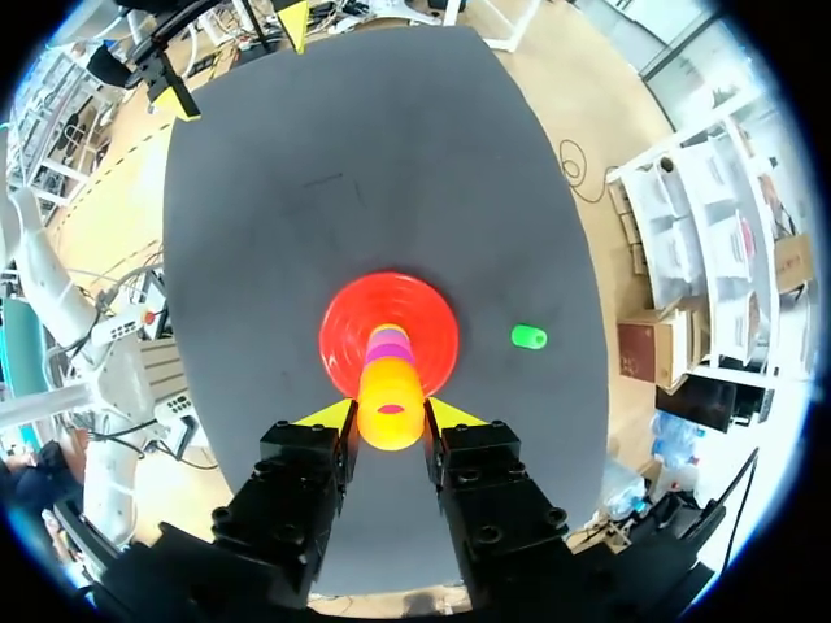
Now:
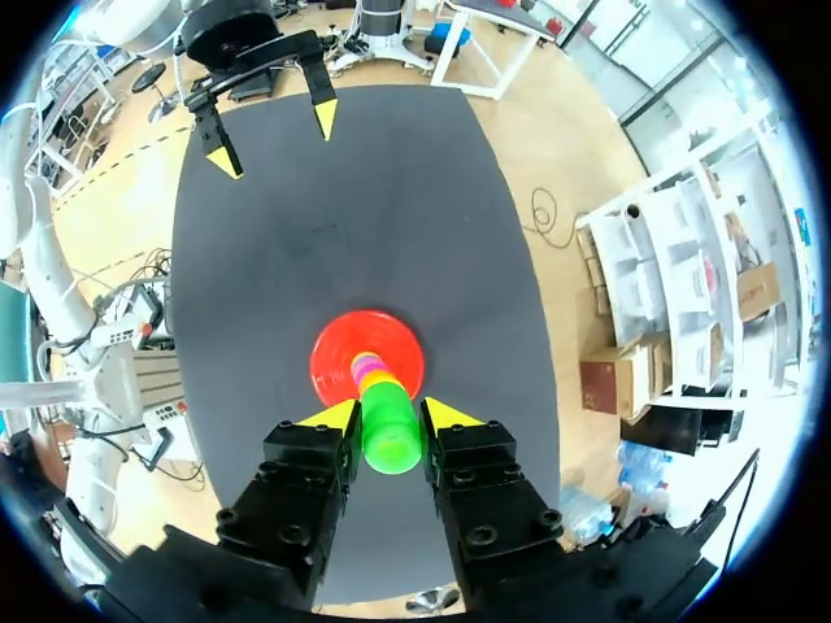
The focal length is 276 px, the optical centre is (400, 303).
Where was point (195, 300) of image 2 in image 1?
[191, 280]
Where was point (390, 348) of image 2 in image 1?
[415, 316]
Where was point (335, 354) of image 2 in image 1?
[349, 328]
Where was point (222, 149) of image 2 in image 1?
[169, 91]
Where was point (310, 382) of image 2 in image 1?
[321, 362]
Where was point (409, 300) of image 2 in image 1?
[437, 256]
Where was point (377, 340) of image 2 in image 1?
[399, 307]
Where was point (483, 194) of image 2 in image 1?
[514, 132]
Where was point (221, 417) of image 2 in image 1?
[228, 407]
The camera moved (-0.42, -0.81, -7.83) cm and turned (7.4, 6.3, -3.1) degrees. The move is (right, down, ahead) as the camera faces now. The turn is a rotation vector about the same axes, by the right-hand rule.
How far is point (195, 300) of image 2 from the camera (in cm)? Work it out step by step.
Same point in image 1: (191, 280)
Lens distortion: too large to triangulate
Depth by eye: about 37.9 cm
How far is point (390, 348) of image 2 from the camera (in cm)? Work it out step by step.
Same point in image 1: (415, 316)
Lens distortion: small
With the camera's turn undone = (415, 316) rotated by (-7.4, -6.3, 3.1) degrees = (383, 352)
Disparity in x = 383 - 390 = -7 px, too small to triangulate
Depth by eye: about 40.0 cm
